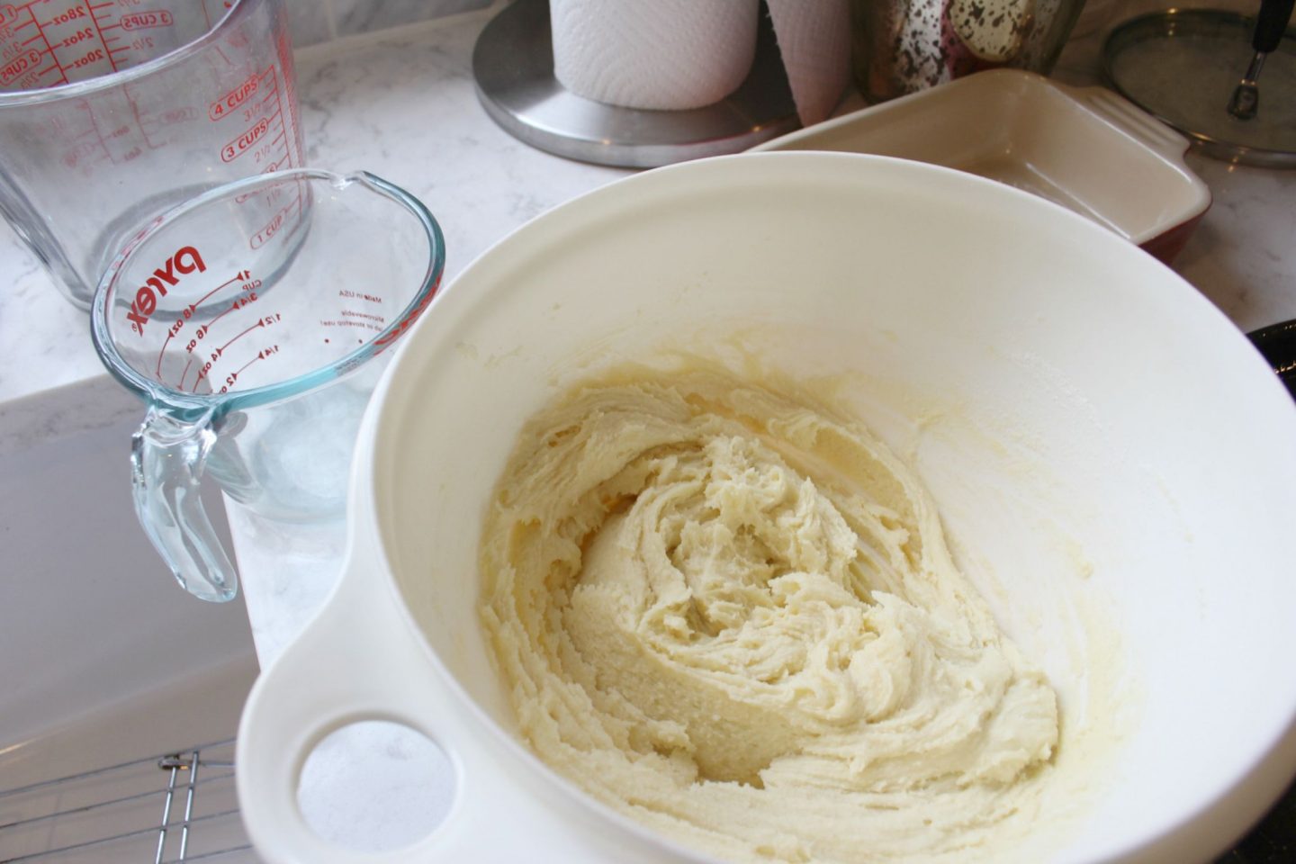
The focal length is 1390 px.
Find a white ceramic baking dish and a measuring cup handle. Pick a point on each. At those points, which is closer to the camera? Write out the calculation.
White ceramic baking dish: pixel (1037, 150), depth ≈ 65.4 cm
Measuring cup handle: pixel (180, 503), depth ≈ 45.4 cm
Compare the depths: 45.4 < 65.4
Closer: measuring cup handle
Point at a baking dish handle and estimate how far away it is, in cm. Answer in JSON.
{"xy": [1131, 122], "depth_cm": 63.9}
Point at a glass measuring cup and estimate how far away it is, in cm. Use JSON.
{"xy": [258, 348], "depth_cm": 55.5}
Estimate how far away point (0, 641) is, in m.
0.683
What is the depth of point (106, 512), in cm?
67.8
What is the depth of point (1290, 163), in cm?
67.4
